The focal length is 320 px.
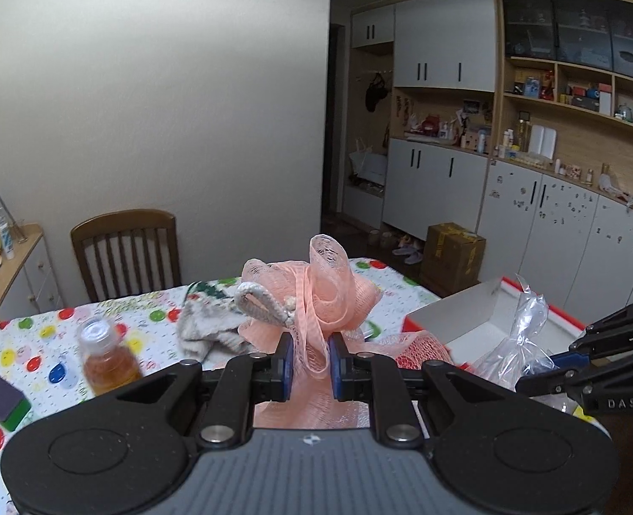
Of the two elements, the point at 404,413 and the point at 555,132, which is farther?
the point at 555,132

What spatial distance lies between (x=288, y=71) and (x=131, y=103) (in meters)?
0.678

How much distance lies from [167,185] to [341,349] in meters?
1.237

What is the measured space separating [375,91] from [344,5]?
3.395 ft

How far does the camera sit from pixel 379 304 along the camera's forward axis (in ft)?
2.130

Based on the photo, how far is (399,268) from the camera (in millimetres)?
2502

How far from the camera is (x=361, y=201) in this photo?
3213 millimetres

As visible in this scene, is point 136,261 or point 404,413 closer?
point 404,413

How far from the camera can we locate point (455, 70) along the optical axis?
6.188 feet

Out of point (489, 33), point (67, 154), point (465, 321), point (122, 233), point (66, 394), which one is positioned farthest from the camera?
point (489, 33)

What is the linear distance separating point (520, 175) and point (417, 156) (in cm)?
92.8

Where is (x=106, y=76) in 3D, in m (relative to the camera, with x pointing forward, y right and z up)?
(0.837, -0.770, 0.676)

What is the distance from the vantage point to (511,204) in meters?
1.811

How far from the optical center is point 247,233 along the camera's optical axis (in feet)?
4.689

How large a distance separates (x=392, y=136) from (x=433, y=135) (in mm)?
383

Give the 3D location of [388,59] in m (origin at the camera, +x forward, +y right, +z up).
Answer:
(2.730, 0.742, 2.022)

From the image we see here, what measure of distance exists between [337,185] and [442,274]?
5.647 feet

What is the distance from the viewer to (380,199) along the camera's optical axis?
2959mm

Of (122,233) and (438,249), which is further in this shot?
(438,249)

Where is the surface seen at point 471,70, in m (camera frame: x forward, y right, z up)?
(1.781, 1.112, 1.342)

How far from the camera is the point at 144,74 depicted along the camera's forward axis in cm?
91.7

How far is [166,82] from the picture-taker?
97.9 cm

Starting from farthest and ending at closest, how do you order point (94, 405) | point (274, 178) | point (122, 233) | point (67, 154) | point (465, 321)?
point (274, 178) → point (122, 233) → point (67, 154) → point (465, 321) → point (94, 405)
